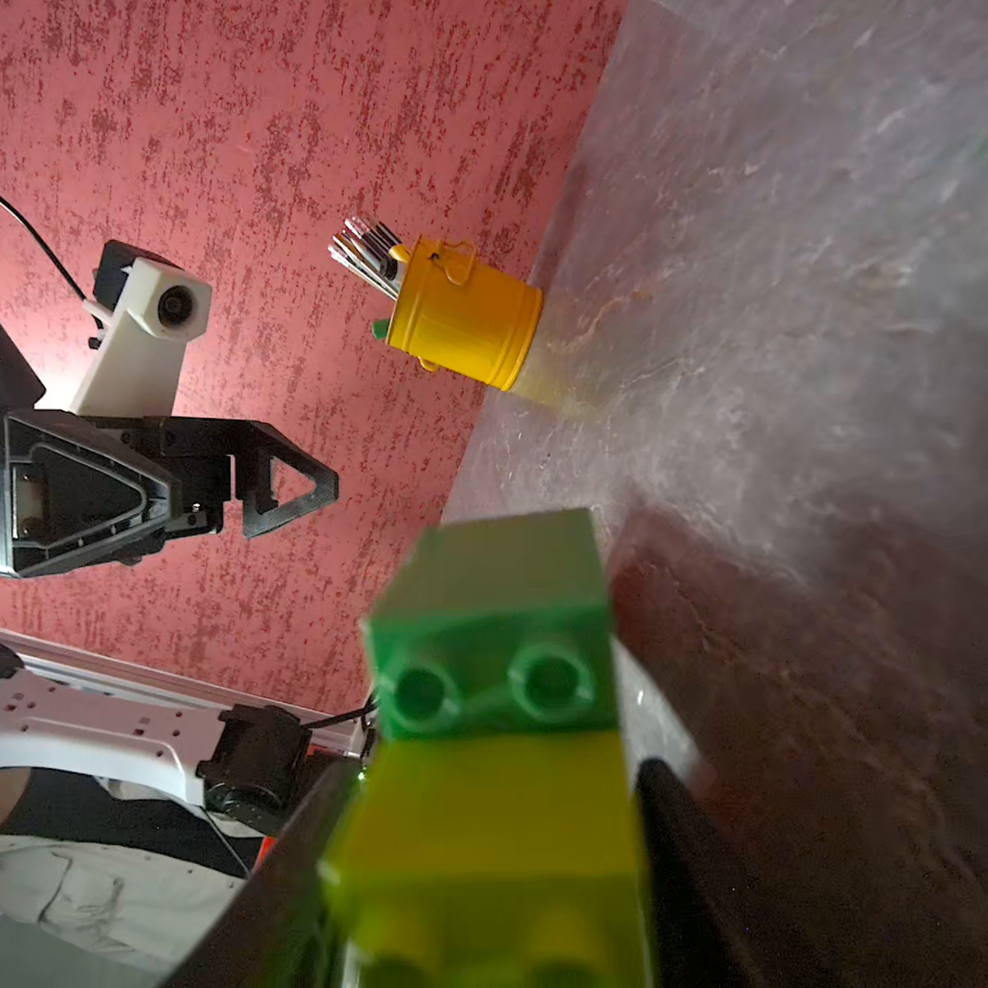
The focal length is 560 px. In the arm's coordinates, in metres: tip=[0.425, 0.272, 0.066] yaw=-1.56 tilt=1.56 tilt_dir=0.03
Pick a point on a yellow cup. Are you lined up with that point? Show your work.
Yellow cup: pixel (461, 316)
Going straight down, the gripper lands at: (758, 877)
Error right in the picture ≈ -0.019 m
Error up in the picture ≈ 0.403 m
Picture right, in the arm's axes = (cos(yaw), sin(yaw)) = (cos(-1.56), sin(-1.56)) = (0.011, -1.000)
Picture up, in the arm's axes = (-sin(yaw), cos(yaw)) = (1.000, 0.011)
Move = error right × picture right + error up × picture up = -0.019 × (0.011, -1.000) + 0.403 × (1.000, 0.011) = (0.403, 0.023) m
New position = tip + move = (0.425, 0.272) + (0.403, 0.023) = (0.828, 0.295) m
Distance to move = √(0.403² + 0.023²) = 0.404 m
Lined up (within 0.02 m)? 0.404 ≥ 0.02, so no
